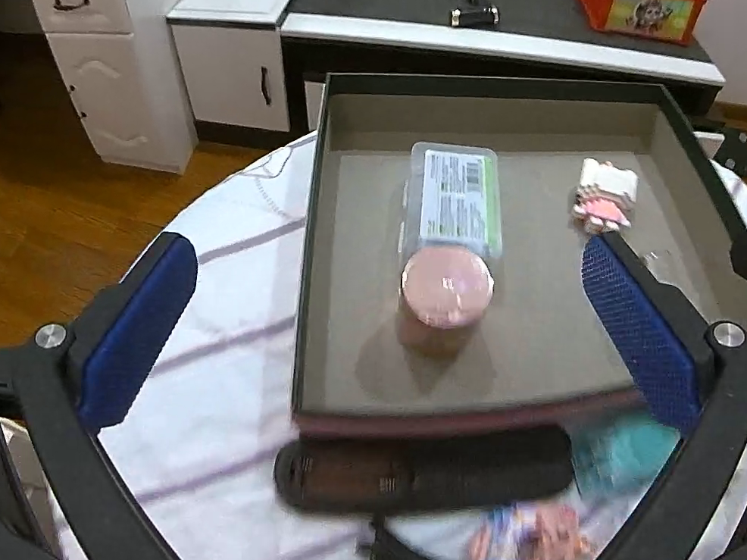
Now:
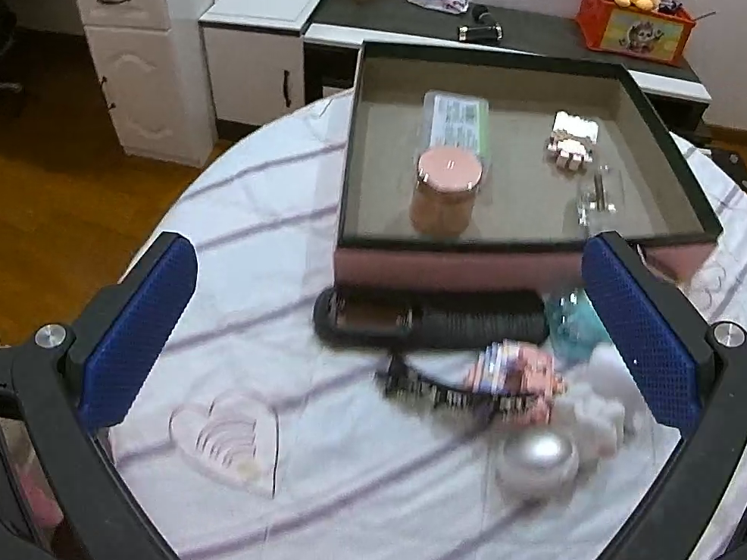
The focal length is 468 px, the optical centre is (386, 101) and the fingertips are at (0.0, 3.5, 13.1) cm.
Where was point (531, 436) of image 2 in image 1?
out of view
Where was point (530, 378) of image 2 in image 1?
[549, 548]
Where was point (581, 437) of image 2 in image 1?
out of view
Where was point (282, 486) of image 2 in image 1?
out of view
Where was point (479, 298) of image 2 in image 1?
[487, 442]
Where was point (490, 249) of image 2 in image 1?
[503, 409]
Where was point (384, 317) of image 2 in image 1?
[364, 480]
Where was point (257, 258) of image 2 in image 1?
[203, 394]
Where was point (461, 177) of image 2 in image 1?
[463, 301]
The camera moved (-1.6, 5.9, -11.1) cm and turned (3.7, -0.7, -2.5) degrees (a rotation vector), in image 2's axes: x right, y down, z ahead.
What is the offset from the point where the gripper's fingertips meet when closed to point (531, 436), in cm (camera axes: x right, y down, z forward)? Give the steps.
Same point in image 1: out of view, so can't triangulate
Estimated depth ≈ 19.2 cm
Right of the camera ≈ 7.7 cm
Down from the camera ≈ 17.8 cm
Offset = (right, down, depth) - fingertips = (7.7, 17.8, 19.2) - (0.0, 3.5, 13.1) = (7.7, 14.3, 6.1) cm
Would the fingertips close on that exact spot? no
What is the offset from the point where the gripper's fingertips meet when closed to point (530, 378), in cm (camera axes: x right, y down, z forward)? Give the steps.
Same point in image 1: (549, 548)
Lens distortion: too large to triangulate
Estimated depth ≈ 22.7 cm
Right of the camera ≈ 8.4 cm
Down from the camera ≈ 16.0 cm
Offset = (right, down, depth) - fingertips = (8.4, 16.0, 22.7) - (0.0, 3.5, 13.1) = (8.4, 12.5, 9.6) cm
Would the fingertips close on that exact spot? no
